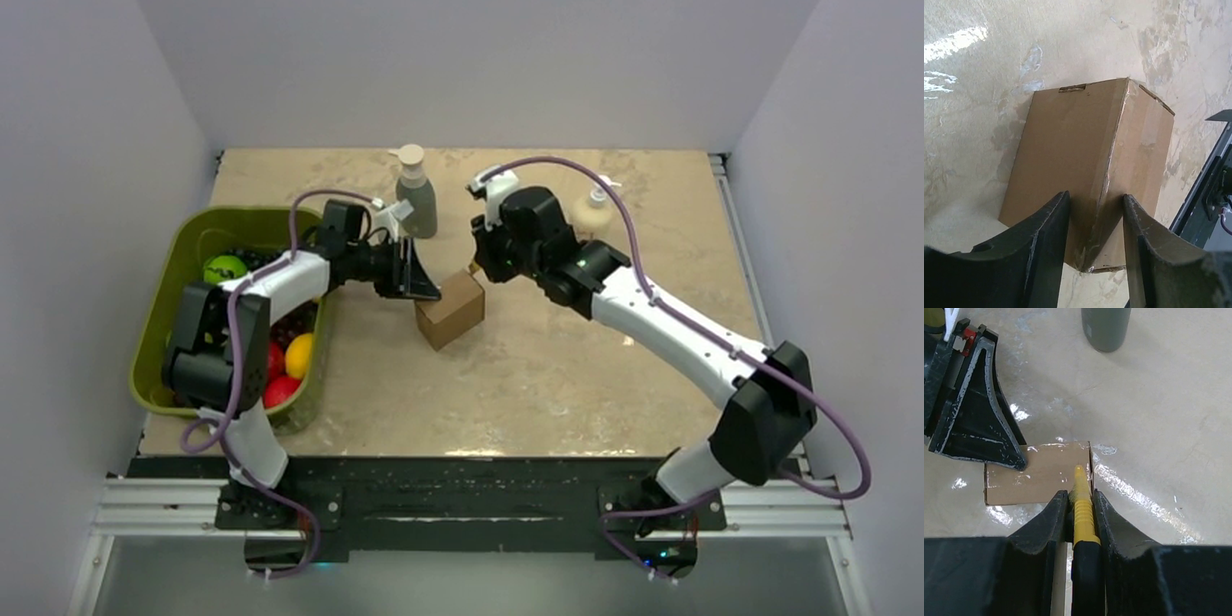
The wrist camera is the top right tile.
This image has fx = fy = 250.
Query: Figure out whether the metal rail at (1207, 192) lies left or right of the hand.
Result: right
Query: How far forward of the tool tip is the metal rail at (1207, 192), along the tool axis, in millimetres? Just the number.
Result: 207
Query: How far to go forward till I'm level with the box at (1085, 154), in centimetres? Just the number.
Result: 1.9
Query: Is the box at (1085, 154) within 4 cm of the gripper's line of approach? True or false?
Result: True
